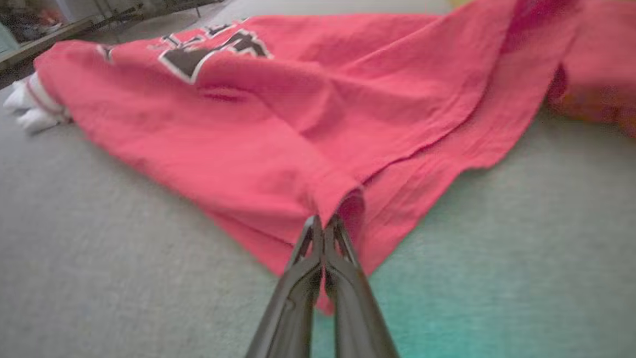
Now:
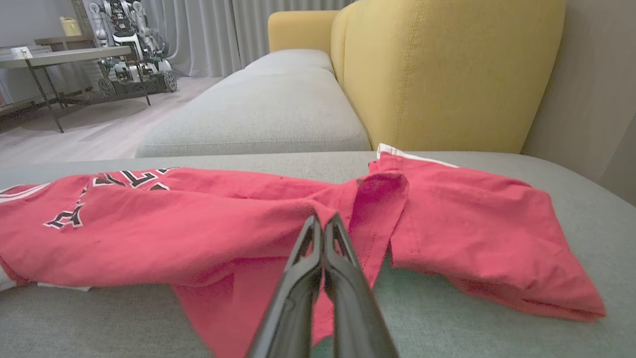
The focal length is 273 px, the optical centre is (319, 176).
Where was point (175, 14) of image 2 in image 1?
out of view
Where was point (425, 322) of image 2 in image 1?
[596, 169]
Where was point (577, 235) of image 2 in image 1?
out of view
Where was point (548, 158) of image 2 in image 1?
out of view
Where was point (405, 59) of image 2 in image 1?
out of view
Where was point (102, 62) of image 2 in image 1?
out of view
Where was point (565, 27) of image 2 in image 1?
out of view
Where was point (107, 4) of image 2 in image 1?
out of view
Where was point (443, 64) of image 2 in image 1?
out of view
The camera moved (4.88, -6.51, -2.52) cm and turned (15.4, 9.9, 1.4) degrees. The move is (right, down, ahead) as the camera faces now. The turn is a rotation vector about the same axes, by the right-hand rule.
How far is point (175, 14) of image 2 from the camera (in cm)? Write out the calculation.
In image 1: out of view, so can't triangulate
Depth ~ 316.8 cm
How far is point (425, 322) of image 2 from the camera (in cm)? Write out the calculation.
In image 1: (596, 169)
Lens distortion: too large to triangulate
Depth ~ 18.1 cm
